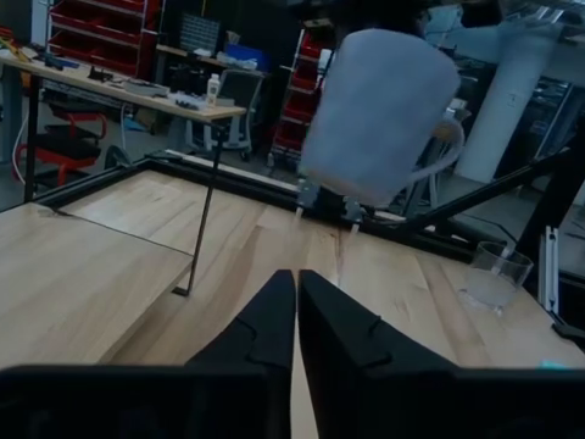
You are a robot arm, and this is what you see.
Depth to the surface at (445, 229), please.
Roughly 805 millimetres from the viewpoint.
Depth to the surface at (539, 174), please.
Roughly 690 millimetres from the viewpoint.
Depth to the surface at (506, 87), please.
Roughly 4397 millimetres from the viewpoint.
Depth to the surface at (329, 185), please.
Roughly 275 millimetres from the viewpoint.
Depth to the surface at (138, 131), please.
Roughly 3774 millimetres from the viewpoint.
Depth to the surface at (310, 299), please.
Roughly 86 millimetres from the viewpoint.
